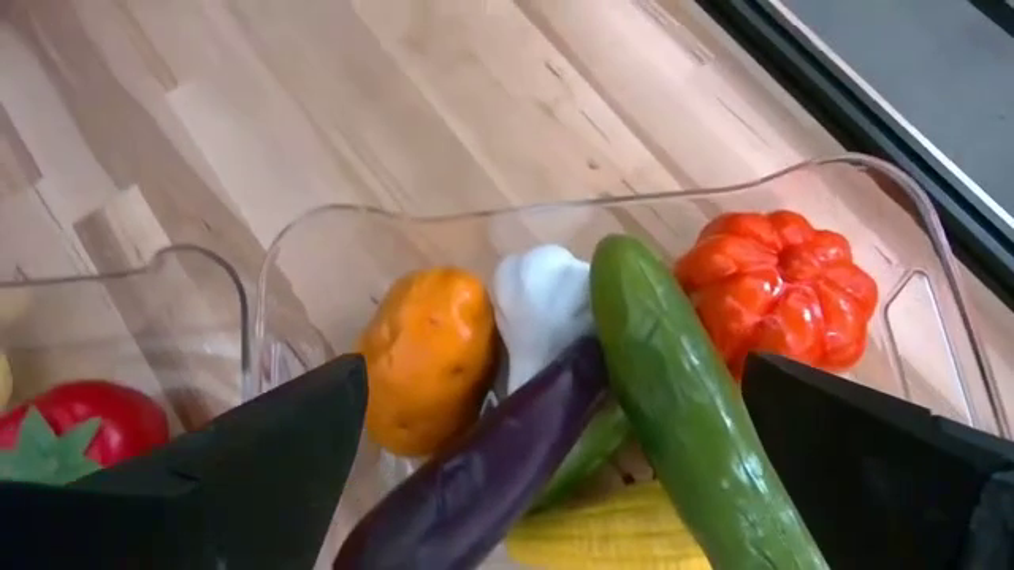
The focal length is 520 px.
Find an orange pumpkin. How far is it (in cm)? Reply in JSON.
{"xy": [780, 290], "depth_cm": 20.1}
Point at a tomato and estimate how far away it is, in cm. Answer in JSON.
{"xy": [80, 401], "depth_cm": 22.9}
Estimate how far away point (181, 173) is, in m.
0.32
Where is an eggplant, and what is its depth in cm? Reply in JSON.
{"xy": [441, 520], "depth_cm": 19.0}
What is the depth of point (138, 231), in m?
0.31
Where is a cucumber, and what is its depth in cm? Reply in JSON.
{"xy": [670, 380], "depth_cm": 18.2}
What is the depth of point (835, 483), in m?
0.08
